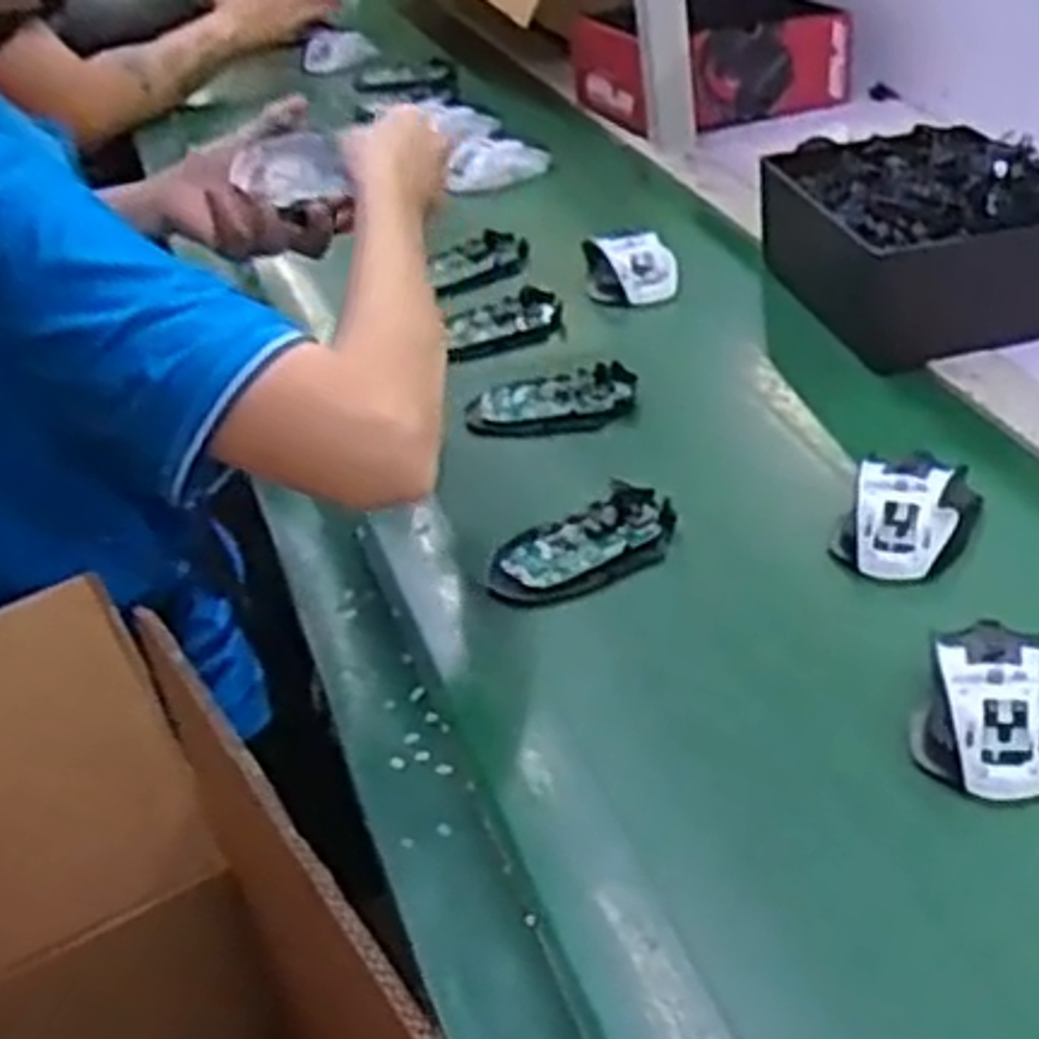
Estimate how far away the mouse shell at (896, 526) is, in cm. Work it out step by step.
Opposite edges: (843, 517), (979, 517)
Real size ≈ 7.7 cm
Size in the image = 979 - 843 = 136 px
Focal length ≈ 1450 px
Distance from the camera = focal length × real size / size in the image = 1450 × 7.7 / 136 = 82.1 cm
